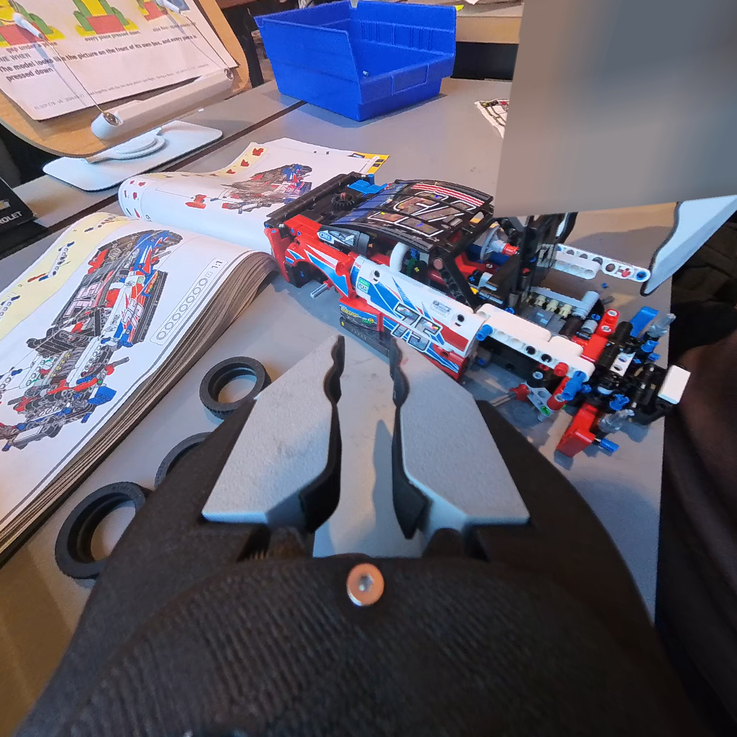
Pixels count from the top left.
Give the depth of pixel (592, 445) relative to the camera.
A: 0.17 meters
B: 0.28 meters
A
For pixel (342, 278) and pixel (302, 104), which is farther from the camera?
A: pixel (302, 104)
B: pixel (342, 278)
A
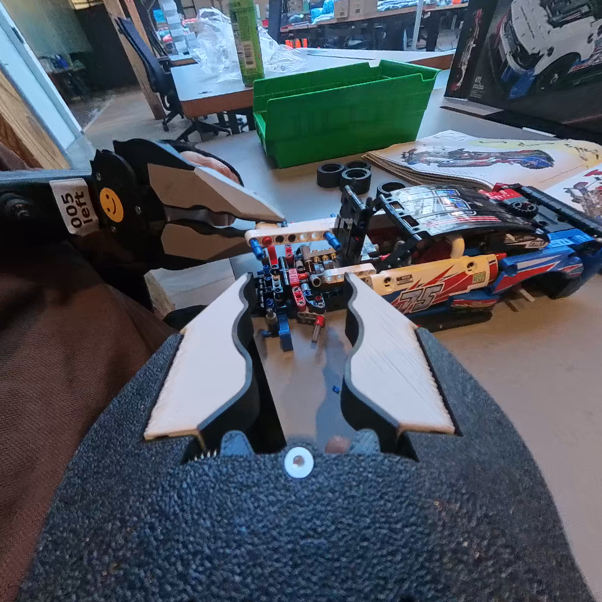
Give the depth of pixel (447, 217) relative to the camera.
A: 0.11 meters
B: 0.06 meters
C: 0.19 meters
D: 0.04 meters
C
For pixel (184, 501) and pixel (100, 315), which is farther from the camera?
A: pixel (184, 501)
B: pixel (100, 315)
B
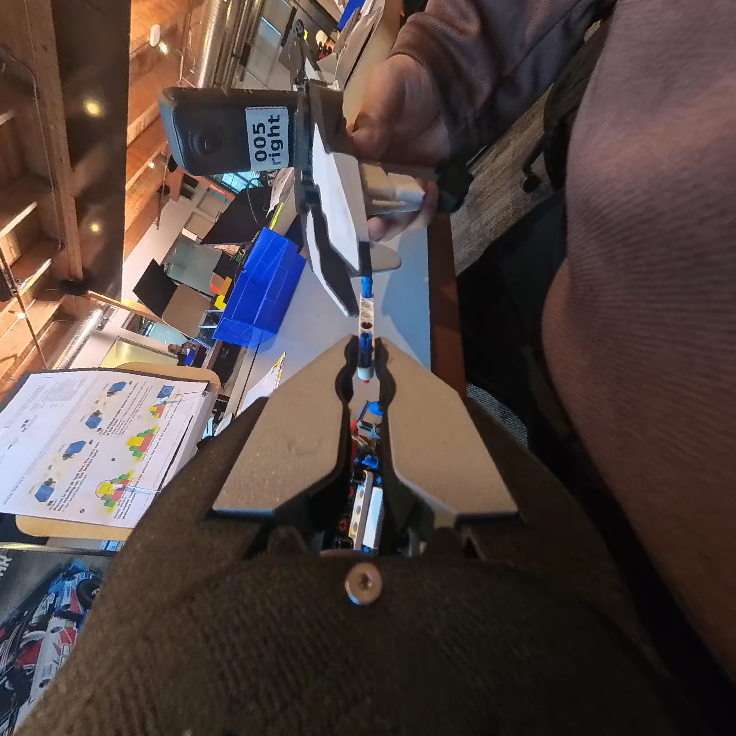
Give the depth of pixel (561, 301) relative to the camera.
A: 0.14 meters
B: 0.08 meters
A
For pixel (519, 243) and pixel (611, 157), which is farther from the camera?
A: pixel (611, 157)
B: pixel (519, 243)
B
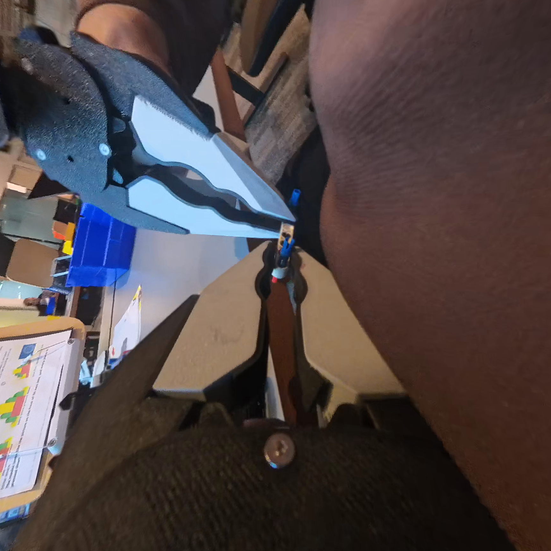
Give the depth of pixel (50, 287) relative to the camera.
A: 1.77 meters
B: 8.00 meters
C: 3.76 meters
A
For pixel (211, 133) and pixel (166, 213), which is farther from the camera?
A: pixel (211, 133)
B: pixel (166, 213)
B
